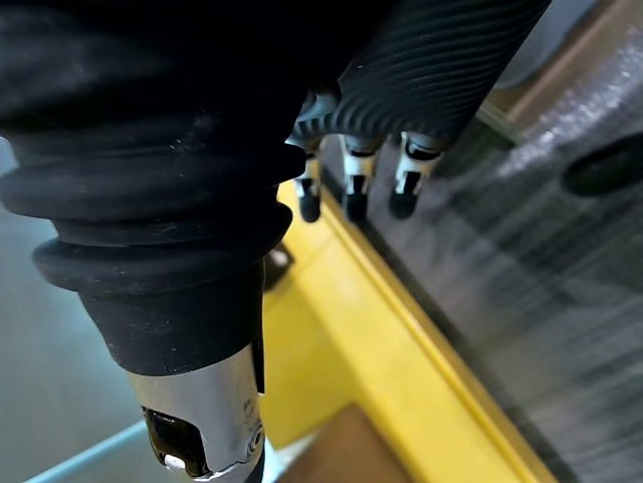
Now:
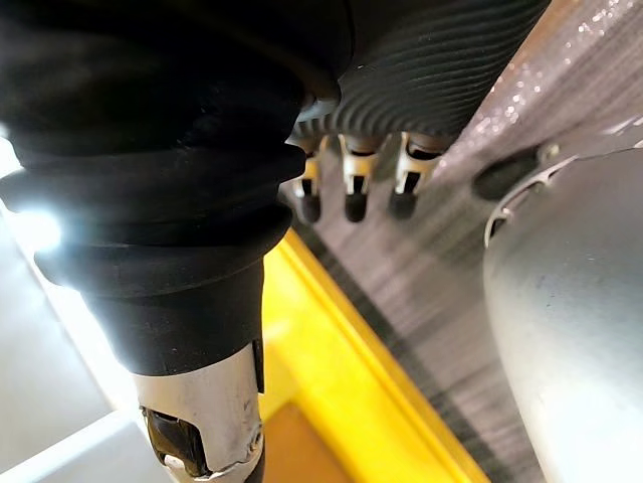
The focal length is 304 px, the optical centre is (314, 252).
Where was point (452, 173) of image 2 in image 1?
[537, 166]
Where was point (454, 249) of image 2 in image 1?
[538, 250]
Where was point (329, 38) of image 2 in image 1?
on the gripper
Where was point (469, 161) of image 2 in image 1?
[559, 152]
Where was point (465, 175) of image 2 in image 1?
[554, 168]
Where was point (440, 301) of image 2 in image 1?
[519, 307]
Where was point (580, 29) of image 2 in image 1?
out of view
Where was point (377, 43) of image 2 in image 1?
on the gripper
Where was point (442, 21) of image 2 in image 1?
on the gripper
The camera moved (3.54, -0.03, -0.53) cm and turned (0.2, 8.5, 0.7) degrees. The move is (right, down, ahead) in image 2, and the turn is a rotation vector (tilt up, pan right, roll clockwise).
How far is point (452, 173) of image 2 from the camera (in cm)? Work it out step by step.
In image 1: (537, 166)
Lens distortion: small
Corrected for the turn = (537, 166) rotated by (-0.2, -8.5, -0.7) degrees = (473, 172)
Parallax in x = 473 - 452 = 21 px
Pixels from centre = 473 - 314 = 159 px
Depth = (focal length * move right - pixels from centre * move ahead) / parallax = (304 * 3.54 - 159 * (-0.53)) / 21 = (1076.16 - (-84.27)) / 21 = 1160.43 / 21 = 55.3 cm
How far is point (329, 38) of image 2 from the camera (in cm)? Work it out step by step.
In image 1: it moves with the camera, so can't triangulate
Estimated depth ~ 5.8 cm
